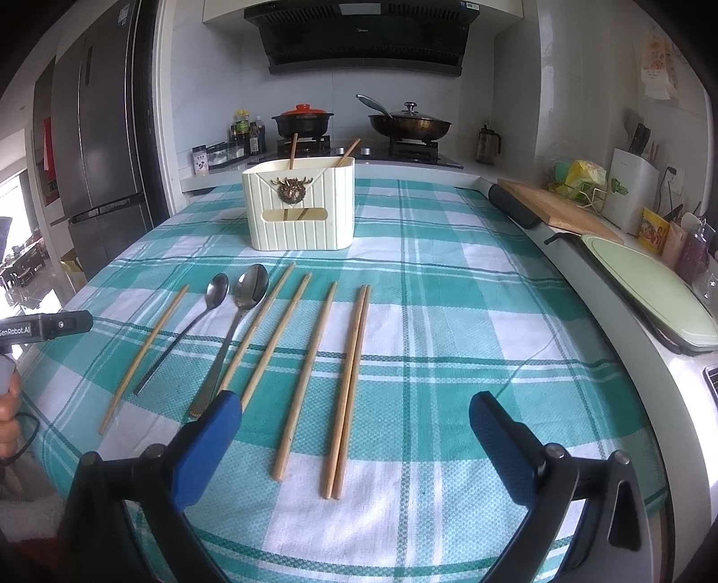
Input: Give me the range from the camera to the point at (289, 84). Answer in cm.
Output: 99.0 centimeters.
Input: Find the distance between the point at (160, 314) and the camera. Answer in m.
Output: About 0.284 meters.
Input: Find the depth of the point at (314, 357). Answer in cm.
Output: 23.8 centimeters from the camera.
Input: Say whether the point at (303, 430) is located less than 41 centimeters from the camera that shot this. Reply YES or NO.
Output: YES
